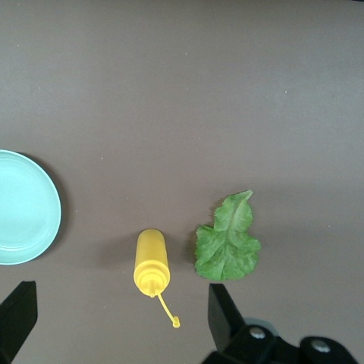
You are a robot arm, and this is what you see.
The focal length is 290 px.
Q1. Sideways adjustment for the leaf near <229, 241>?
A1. Estimate: 0.159 m to the right.

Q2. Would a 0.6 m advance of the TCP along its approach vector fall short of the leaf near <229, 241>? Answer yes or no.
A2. No.

